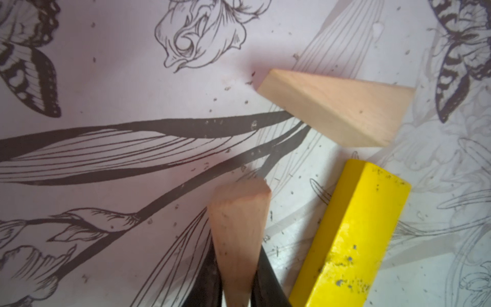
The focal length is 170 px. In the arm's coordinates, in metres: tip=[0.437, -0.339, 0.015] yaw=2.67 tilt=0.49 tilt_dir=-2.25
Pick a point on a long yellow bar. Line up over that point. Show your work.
Long yellow bar: pixel (345, 256)
Where the gripper would land: (237, 248)
Error right in the picture ≈ 0.055 m
Error up in the picture ≈ -0.001 m
Picture right, in the arm's axes = (cos(yaw), sin(yaw)) = (cos(2.67), sin(2.67)) = (-0.891, 0.454)
Picture up, in the arm's axes = (-sin(yaw), cos(yaw)) = (-0.454, -0.891)
Move = error right * picture right + error up * picture up = 0.055 * (-0.891, 0.454) + (-0.001) * (-0.454, -0.891) = (-0.049, 0.026) m
New position = tip + move = (0.437, -0.339) + (-0.049, 0.026) = (0.388, -0.313) m
Distance to move = sqrt((-0.049)^2 + 0.026^2) = 0.055 m
Lined up before the move (within 0.02 m)? 0.055 >= 0.02, so no
